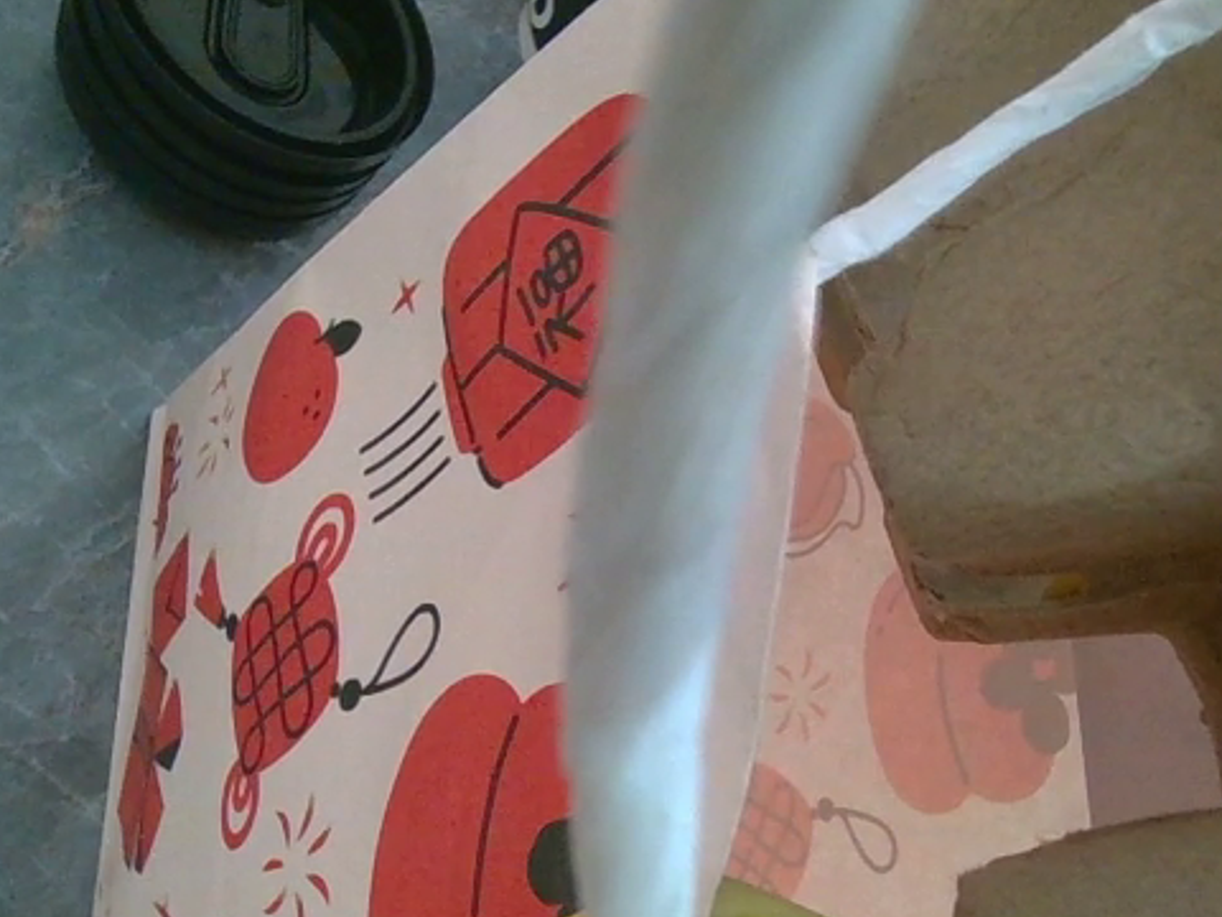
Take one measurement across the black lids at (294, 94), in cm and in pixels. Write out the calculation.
Real size ≈ 9.9 cm
Edges: (64, 94), (431, 94)
Size in the image = 431 - 64 = 367 px
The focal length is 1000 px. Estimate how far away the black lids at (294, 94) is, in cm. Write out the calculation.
Distance from the camera = focal length · real size / size in the image = 1000 · 9.9 / 367 = 27.0 cm
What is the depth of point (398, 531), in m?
0.171
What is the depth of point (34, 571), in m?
0.265
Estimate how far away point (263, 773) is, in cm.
19.1
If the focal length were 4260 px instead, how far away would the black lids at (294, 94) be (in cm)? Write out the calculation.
Distance from the camera = focal length · real size / size in the image = 4260 · 9.9 / 367 = 114.9 cm
